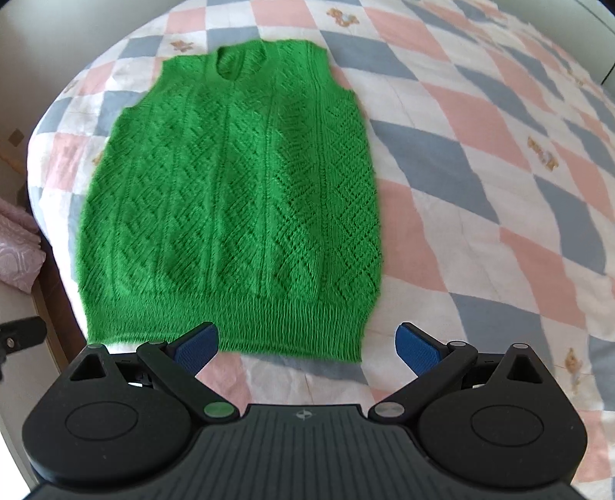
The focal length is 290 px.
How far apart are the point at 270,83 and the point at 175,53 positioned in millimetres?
283

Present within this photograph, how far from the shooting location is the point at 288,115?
35.4 centimetres

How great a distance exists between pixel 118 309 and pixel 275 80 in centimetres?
40.7

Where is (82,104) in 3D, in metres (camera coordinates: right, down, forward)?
(-0.489, -0.341, 0.411)

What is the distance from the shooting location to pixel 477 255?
11.86 inches

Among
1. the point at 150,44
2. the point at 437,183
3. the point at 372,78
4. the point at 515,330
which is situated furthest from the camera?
the point at 150,44

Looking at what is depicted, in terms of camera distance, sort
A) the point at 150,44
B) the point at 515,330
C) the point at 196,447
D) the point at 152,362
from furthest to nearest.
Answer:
the point at 150,44 → the point at 515,330 → the point at 152,362 → the point at 196,447

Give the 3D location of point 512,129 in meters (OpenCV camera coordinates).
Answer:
(0.347, -0.222, 0.354)

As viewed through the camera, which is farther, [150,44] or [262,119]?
[150,44]

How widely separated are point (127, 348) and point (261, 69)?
0.464 m

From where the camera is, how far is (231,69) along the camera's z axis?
0.423m

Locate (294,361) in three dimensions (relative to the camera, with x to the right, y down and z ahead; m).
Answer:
(-0.012, 0.099, 0.270)

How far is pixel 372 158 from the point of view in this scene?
34.1cm

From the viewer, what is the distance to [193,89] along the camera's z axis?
37.8cm

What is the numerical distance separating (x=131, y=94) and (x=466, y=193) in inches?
23.51

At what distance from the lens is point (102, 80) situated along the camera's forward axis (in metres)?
0.431

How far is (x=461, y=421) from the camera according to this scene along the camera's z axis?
0.049 meters

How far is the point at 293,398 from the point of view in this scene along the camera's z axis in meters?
0.260

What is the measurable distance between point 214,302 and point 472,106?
48.0 cm

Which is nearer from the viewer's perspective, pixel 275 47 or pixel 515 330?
pixel 515 330

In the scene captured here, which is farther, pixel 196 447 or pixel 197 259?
pixel 197 259

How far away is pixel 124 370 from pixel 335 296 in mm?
216

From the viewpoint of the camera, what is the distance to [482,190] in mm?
327
